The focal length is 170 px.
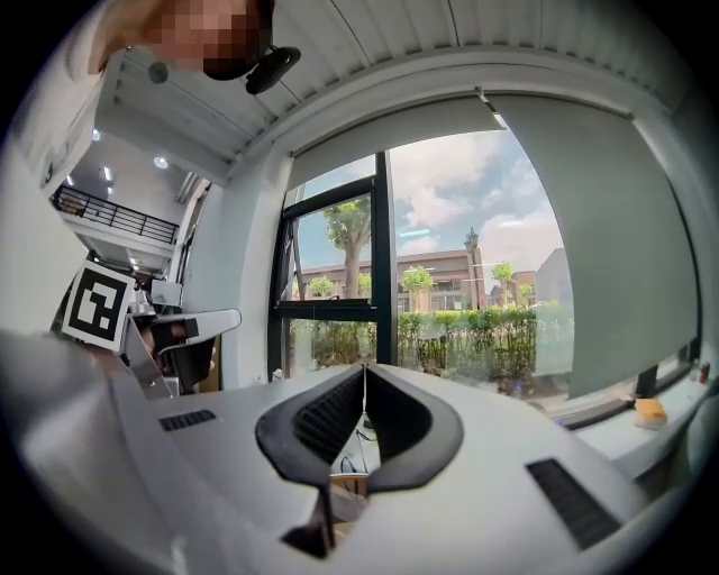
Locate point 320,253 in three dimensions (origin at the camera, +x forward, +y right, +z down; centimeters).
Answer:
(117.7, -31.8, -21.6)

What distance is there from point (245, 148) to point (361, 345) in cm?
240.5

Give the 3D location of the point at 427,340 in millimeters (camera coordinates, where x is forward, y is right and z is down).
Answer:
(801, 313, 290)

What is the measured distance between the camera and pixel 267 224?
1.210 metres

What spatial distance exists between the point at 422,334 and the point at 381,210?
705 mm

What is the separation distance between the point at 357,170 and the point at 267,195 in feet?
2.512

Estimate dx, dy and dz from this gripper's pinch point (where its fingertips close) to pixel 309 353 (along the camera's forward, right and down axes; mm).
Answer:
(1039, -397, 454)

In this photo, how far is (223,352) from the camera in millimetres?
1041

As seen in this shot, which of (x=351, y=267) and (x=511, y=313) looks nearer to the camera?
(x=511, y=313)

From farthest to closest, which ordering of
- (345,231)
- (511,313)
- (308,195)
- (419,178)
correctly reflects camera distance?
(308,195) > (345,231) > (419,178) > (511,313)

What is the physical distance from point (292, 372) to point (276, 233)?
1.145 m

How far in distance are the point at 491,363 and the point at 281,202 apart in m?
1.852

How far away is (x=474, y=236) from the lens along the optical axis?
2.369 feet

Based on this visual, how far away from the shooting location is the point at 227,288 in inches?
43.63

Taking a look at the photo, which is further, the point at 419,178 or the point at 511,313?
the point at 419,178

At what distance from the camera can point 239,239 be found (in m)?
1.128

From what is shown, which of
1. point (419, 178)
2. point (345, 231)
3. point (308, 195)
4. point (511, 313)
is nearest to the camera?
point (511, 313)

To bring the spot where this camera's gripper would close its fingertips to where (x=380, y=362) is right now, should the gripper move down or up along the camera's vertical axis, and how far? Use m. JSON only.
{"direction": "down", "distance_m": 0.333}

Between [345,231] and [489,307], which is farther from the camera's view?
[345,231]

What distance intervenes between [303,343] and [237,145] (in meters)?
2.349

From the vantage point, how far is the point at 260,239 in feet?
3.766

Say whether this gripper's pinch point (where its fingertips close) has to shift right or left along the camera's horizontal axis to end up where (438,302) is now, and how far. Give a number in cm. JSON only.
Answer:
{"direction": "right", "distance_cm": 36.7}

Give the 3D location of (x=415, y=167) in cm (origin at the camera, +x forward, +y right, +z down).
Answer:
(88.3, 29.9, -69.5)

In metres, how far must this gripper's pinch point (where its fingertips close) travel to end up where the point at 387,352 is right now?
0.738

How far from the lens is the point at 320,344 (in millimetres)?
1110

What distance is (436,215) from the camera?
2.669 feet

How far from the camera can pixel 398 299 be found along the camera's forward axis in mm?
877
